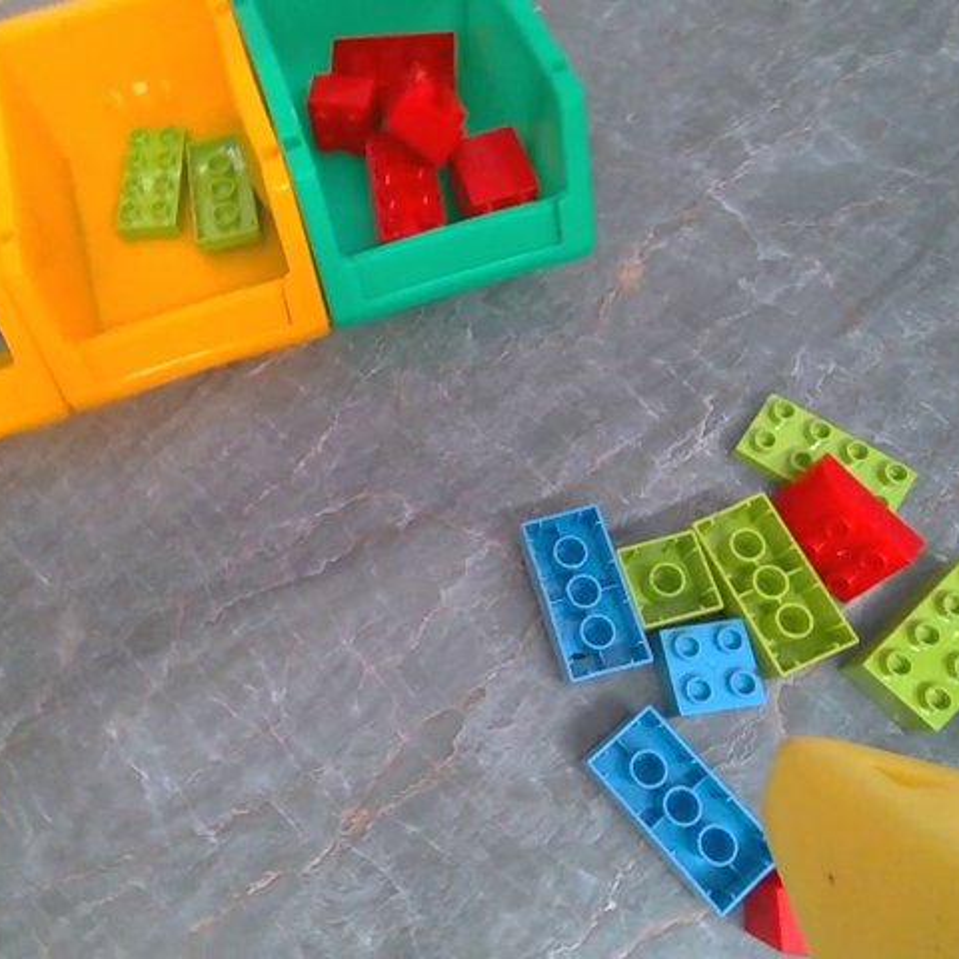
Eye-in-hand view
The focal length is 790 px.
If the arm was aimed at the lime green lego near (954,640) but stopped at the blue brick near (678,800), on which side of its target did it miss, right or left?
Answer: left
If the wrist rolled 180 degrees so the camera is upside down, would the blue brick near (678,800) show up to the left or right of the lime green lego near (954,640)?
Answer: right
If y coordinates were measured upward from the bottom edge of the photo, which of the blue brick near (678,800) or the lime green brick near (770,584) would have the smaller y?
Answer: the blue brick
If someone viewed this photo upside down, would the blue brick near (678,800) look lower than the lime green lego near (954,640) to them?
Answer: no
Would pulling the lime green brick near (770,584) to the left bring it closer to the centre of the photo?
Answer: yes
